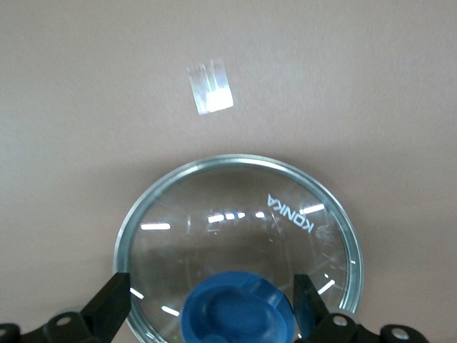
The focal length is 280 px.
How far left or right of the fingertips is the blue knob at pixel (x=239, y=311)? 1.5 cm to the right
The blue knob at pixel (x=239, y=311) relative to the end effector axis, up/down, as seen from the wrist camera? 0.8 cm down
